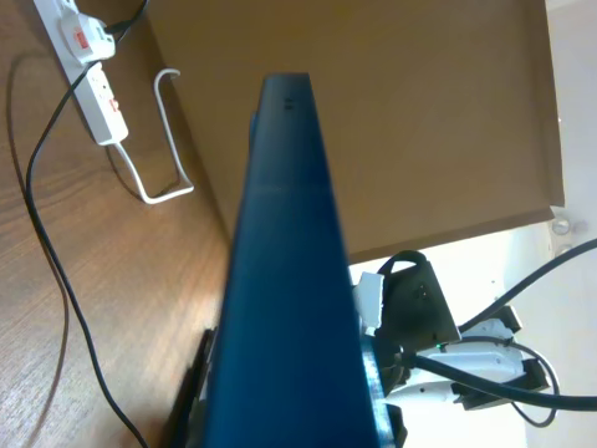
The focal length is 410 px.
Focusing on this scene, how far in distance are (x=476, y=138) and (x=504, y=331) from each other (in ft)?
2.019

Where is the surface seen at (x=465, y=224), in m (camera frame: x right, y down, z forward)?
(0.410, 0.001, 0.998)

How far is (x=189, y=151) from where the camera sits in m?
0.889

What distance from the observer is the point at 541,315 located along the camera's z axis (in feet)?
10.207

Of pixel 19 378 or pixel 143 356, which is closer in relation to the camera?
pixel 19 378

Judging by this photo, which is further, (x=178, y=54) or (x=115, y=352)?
(x=178, y=54)

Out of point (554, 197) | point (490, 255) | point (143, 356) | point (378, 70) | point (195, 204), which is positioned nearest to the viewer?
point (143, 356)

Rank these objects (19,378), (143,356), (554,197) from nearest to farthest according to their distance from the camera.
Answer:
(19,378), (143,356), (554,197)

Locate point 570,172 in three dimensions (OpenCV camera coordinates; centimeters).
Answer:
(186.6, -35.5, 278.7)

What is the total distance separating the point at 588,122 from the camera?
2.674 metres

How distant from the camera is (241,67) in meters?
0.899

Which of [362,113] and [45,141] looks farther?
[362,113]

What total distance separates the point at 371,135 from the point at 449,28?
27.3 centimetres

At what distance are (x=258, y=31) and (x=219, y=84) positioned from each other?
0.141 meters

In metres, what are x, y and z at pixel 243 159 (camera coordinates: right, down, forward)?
(-0.133, -0.153, 0.966)

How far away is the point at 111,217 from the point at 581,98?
3.064m

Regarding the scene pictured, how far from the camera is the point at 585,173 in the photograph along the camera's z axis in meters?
2.788

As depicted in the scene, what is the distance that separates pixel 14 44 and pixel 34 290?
10.40 inches

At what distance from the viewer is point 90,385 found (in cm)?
38.7

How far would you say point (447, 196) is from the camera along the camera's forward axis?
977 millimetres

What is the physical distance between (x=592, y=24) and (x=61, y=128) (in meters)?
3.102

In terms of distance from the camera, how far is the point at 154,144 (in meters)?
0.710

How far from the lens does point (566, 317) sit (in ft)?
10.212
